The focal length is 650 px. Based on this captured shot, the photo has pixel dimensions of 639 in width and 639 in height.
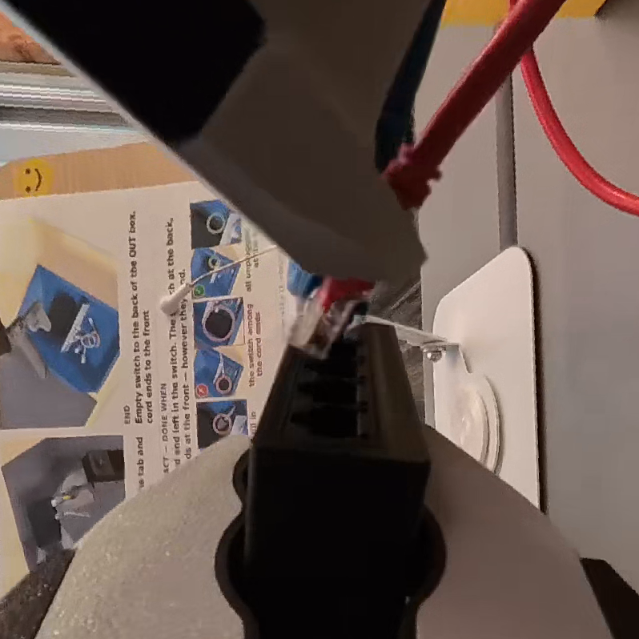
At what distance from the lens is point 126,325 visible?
0.39 m

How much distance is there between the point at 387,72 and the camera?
0.09 metres

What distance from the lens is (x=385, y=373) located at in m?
0.12

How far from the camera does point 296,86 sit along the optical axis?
3.05 inches

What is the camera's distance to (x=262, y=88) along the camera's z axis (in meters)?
0.07

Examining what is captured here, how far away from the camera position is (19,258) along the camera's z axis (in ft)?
1.36

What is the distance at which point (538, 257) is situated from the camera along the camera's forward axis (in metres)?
0.40
